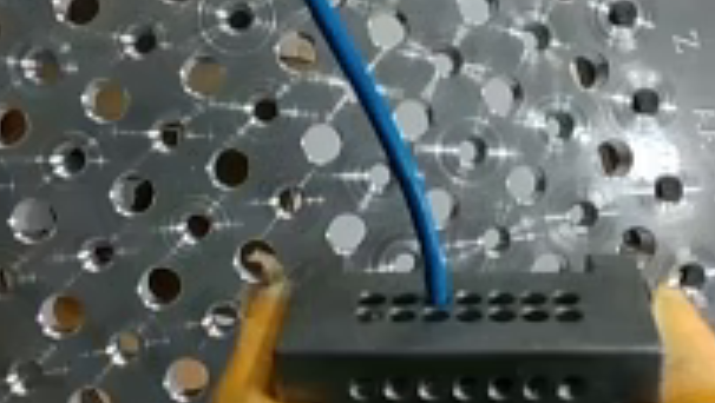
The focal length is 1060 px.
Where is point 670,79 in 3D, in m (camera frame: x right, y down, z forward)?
(0.069, -0.027, 0.228)

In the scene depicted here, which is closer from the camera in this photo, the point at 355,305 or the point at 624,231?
the point at 355,305

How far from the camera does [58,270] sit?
0.735ft

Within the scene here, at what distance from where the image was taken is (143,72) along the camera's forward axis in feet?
0.733

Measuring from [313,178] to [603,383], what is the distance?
0.409 feet

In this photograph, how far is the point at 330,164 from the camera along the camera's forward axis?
8.88 inches

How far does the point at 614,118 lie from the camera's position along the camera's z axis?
0.748ft

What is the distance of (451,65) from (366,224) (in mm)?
39

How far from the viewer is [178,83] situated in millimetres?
224

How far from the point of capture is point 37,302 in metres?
0.224

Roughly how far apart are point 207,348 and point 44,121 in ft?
0.186

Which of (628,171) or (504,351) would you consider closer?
(504,351)

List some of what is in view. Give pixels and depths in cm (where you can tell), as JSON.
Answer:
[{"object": "blue cable", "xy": [338, 58]}, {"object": "black connector", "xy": [468, 348], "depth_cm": 10.8}]

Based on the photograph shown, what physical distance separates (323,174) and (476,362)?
12.1 cm

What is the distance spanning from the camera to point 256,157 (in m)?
0.225

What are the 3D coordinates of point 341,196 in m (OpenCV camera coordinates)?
(-0.003, -0.001, 0.226)

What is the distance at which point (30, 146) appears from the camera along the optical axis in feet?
0.731

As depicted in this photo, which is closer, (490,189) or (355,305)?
(355,305)
